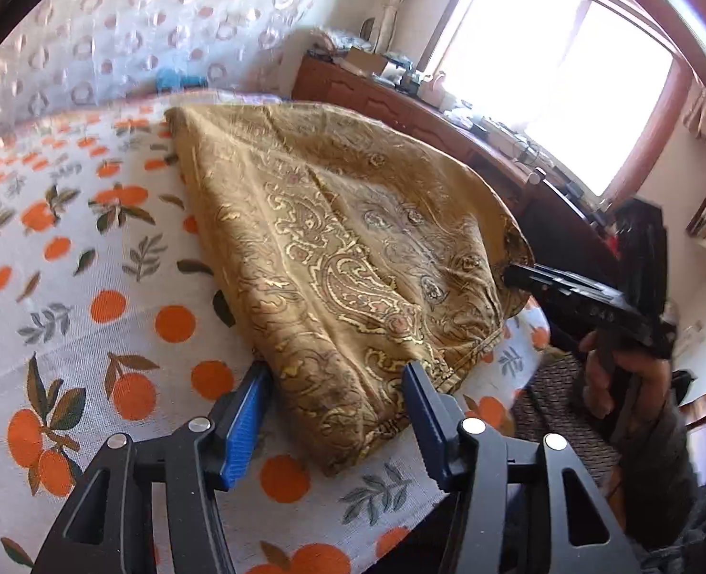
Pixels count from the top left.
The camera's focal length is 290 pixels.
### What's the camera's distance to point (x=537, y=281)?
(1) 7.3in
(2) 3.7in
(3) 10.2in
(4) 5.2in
1

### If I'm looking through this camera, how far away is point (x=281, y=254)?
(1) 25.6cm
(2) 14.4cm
2

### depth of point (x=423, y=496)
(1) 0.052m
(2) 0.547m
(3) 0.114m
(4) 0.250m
3

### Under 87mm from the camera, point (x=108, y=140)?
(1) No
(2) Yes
1

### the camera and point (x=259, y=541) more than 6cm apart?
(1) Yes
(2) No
1

